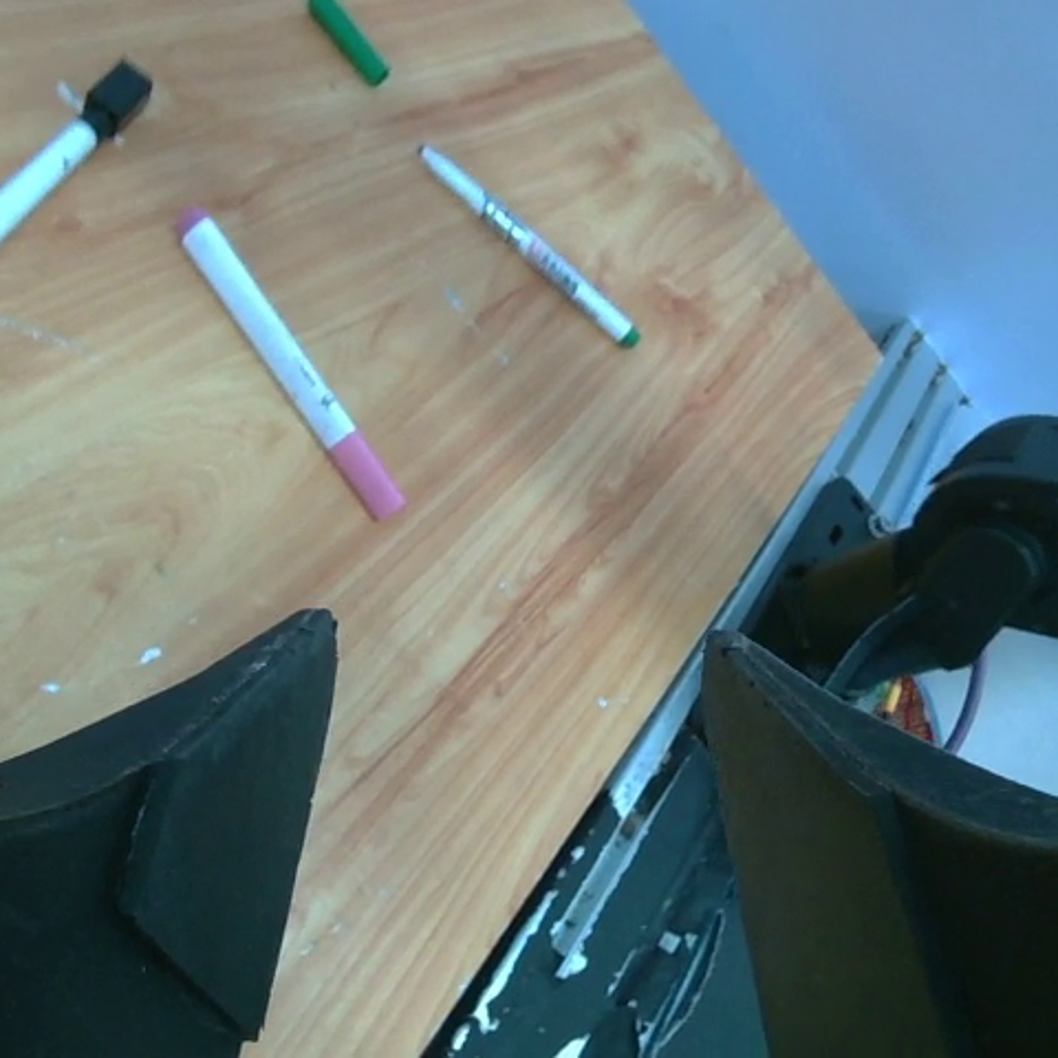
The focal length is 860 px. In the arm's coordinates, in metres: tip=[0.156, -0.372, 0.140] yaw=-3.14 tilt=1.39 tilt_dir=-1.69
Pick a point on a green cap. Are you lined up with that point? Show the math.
Green cap: pixel (362, 45)
Where the gripper would land if lowered vertically: (261, 774)
Offset right in the picture: about -0.016 m, ignoring height (the point only appears right of the landing spot because of the viewpoint)
Offset up in the picture: about 0.301 m
Picture right, in the arm's axes = (cos(yaw), sin(yaw)) = (cos(-3.14), sin(-3.14)) = (-1.000, -0.002)
Picture up, in the arm's axes = (-sin(yaw), cos(yaw)) = (0.002, -1.000)
Move = offset right * picture right + offset up * picture up = -0.016 * (-1.000, -0.002) + 0.301 * (0.002, -1.000) = (0.017, -0.301) m
Target = tip + move = (0.156, -0.372) + (0.017, -0.301) = (0.173, -0.673) m
Length of the move = sqrt(0.017^2 + (-0.301)^2) = 0.301 m
Lined up (within 0.02 m)? 0.301 >= 0.02, so no
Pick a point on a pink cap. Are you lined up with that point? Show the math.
Pink cap: pixel (358, 461)
Where the gripper would land if lowered vertically: (261, 774)
Offset right in the picture: about 0.012 m
Offset up in the picture: about 0.105 m
Picture right, in the arm's axes = (cos(yaw), sin(yaw)) = (cos(-3.14), sin(-3.14)) = (-1.000, -0.002)
Picture up, in the arm's axes = (-sin(yaw), cos(yaw)) = (0.002, -1.000)
Move = offset right * picture right + offset up * picture up = 0.012 * (-1.000, -0.002) + 0.105 * (0.002, -1.000) = (-0.012, -0.105) m
Target = tip + move = (0.156, -0.372) + (-0.012, -0.105) = (0.144, -0.477) m
Length of the move = sqrt((-0.012)^2 + (-0.105)^2) = 0.106 m
Lined up (within 0.02 m)? 0.106 >= 0.02, so no
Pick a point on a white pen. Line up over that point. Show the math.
White pen: pixel (499, 219)
Where the gripper would land if lowered vertically: (261, 774)
Offset right in the picture: about 0.059 m
Offset up in the picture: about 0.248 m
Picture right, in the arm's axes = (cos(yaw), sin(yaw)) = (cos(-3.14), sin(-3.14)) = (-1.000, -0.002)
Picture up, in the arm's axes = (-sin(yaw), cos(yaw)) = (0.002, -1.000)
Move = offset right * picture right + offset up * picture up = 0.059 * (-1.000, -0.002) + 0.248 * (0.002, -1.000) = (-0.059, -0.248) m
Target = tip + move = (0.156, -0.372) + (-0.059, -0.248) = (0.097, -0.620) m
Length of the move = sqrt((-0.059)^2 + (-0.248)^2) = 0.255 m
Lined up already (within 0.02 m)? 0.255 >= 0.02, so no
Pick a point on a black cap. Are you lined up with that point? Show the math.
Black cap: pixel (117, 98)
Where the gripper would land if lowered vertically: (261, 774)
Offset right in the picture: about -0.092 m
Offset up in the picture: about 0.204 m
Picture right, in the arm's axes = (cos(yaw), sin(yaw)) = (cos(-3.14), sin(-3.14)) = (-1.000, -0.002)
Picture up, in the arm's axes = (-sin(yaw), cos(yaw)) = (0.002, -1.000)
Move = offset right * picture right + offset up * picture up = -0.092 * (-1.000, -0.002) + 0.204 * (0.002, -1.000) = (0.092, -0.204) m
Target = tip + move = (0.156, -0.372) + (0.092, -0.204) = (0.248, -0.576) m
Length of the move = sqrt(0.092^2 + (-0.204)^2) = 0.224 m
Lined up (within 0.02 m)? 0.224 >= 0.02, so no
